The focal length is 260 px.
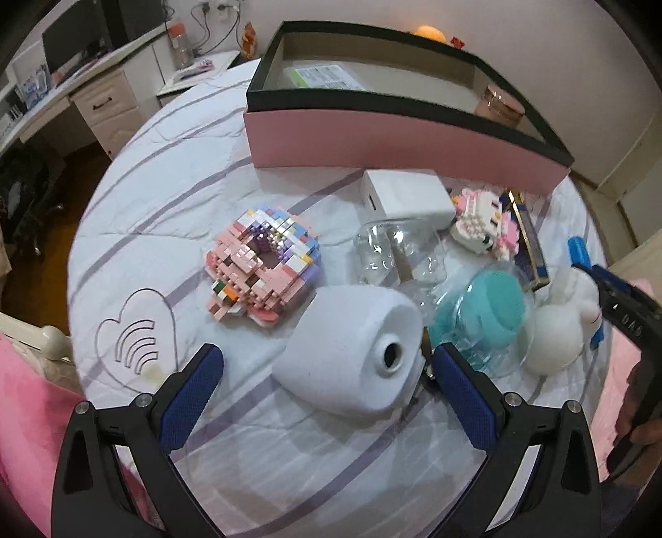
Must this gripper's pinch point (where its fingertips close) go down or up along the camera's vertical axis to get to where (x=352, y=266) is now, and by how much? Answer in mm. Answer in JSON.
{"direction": "up", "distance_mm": 38}

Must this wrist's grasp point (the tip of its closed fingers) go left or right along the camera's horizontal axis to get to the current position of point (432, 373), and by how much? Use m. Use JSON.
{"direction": "right", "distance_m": 0.052}

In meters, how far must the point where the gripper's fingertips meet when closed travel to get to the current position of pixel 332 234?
0.06

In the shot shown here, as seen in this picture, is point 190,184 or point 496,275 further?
point 190,184

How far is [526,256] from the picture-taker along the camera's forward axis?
0.13 meters

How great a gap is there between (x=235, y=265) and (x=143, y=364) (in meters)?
0.08

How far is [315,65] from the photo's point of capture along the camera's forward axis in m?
0.17

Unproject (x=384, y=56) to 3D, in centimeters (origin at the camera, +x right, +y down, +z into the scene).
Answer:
(7.9, -28.7, 24.2)

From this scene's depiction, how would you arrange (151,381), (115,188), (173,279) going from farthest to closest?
(115,188) > (173,279) > (151,381)

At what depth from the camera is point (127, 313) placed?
11.3 cm

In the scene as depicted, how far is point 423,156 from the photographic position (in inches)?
6.11

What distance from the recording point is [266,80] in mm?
135

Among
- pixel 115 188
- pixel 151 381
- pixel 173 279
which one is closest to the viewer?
pixel 151 381

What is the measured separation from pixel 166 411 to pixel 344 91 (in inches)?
6.46

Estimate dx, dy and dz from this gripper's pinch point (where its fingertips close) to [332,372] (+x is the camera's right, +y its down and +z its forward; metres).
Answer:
(0.002, -0.005, -0.058)

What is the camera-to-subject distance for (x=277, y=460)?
93 millimetres

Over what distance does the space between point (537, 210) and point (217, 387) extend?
0.906 feet

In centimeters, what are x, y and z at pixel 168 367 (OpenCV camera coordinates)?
(-8.0, 4.8, 10.5)

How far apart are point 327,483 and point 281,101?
198 millimetres

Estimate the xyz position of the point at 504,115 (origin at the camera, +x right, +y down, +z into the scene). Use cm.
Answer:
(16.6, -14.4, 15.7)

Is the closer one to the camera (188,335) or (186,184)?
(188,335)

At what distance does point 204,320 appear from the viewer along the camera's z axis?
117 mm

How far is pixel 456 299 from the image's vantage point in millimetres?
116

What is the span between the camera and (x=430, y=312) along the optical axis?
120 mm

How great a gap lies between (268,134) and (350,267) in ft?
0.31

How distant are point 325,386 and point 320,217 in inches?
3.87
